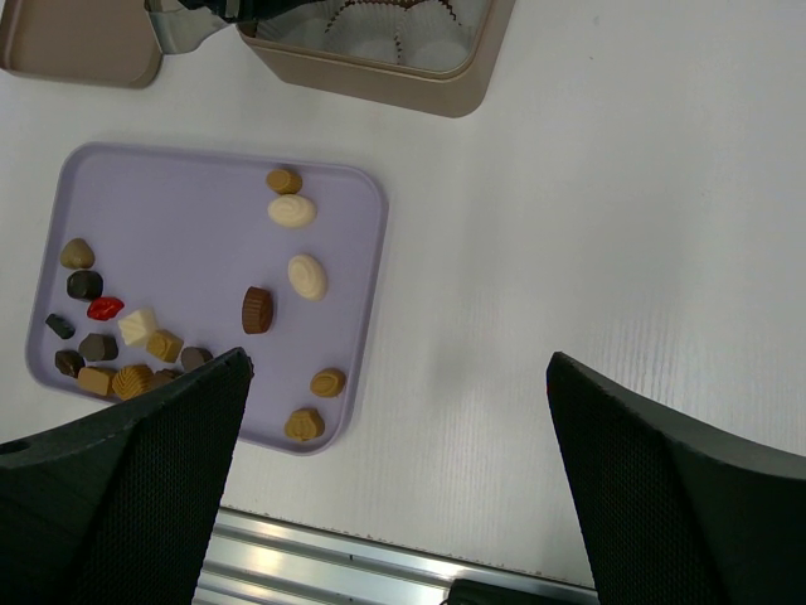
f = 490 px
- What's the biggest dimension of the chocolate at (257, 309) in cm? Roughly is fine. Number only.
= 3
- the chocolate at (257, 309) how wide
(Unit: cm) Roughly is fine. Number only.
= 2
- how far the box at (378, 78) from the tray at (189, 240)
(Unit: cm) Roughly is fine. Number only.
= 20
- What depth does the camera see the chocolate at (257, 309) at in cm? Roughly is fine. Number only.
= 37
